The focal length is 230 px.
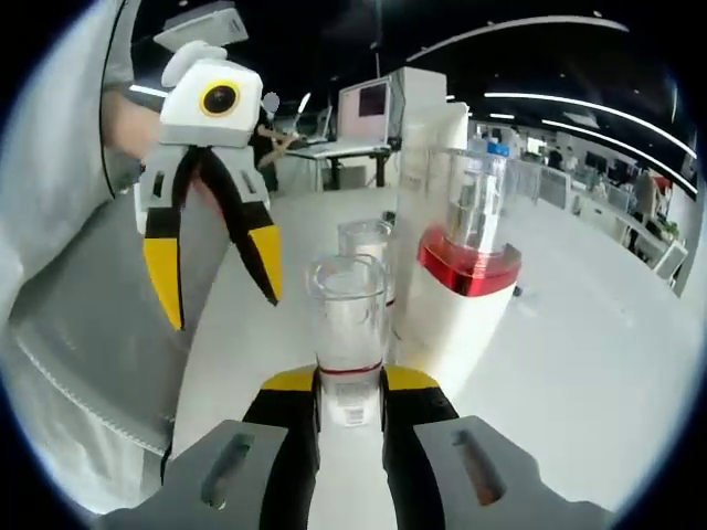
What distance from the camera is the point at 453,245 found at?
0.254ft

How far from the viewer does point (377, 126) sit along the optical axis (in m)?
0.67

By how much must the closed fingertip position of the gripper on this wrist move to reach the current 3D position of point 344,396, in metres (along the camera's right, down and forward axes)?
(-0.014, 0.006, -0.031)

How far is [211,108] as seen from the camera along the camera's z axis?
0.354ft

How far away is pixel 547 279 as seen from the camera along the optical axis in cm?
26.7

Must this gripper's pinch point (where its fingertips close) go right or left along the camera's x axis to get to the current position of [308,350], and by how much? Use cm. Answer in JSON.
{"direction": "left", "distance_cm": 4.8}

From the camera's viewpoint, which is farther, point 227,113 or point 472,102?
point 472,102

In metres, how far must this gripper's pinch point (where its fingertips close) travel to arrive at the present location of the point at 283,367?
0.09

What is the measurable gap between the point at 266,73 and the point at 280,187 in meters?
3.26

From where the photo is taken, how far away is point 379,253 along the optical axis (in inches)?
4.40

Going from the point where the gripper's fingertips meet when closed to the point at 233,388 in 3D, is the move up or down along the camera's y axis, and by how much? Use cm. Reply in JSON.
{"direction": "down", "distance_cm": 4.7}

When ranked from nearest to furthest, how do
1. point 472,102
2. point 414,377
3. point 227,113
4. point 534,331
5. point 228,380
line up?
point 414,377
point 227,113
point 228,380
point 534,331
point 472,102

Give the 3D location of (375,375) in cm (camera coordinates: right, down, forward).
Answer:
(1.2, 5.1, 10.0)

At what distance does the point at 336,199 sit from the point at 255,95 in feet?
1.65

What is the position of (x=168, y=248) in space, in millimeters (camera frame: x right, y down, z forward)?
(-98, -9, 98)

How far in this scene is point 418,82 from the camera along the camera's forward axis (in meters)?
3.32

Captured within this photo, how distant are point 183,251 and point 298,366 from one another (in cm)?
28.6

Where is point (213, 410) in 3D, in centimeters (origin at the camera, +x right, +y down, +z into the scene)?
(-10.9, 11.6, 13.7)

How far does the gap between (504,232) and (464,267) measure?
0.02 meters

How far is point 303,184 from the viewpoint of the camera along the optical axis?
187.0 centimetres

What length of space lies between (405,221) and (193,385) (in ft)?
0.71

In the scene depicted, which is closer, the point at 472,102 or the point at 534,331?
the point at 534,331

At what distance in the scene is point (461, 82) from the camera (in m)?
3.47

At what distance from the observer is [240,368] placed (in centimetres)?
17.6

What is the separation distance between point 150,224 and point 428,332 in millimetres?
154

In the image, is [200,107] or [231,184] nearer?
[200,107]

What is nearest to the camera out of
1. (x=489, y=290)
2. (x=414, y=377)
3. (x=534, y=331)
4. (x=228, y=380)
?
(x=489, y=290)
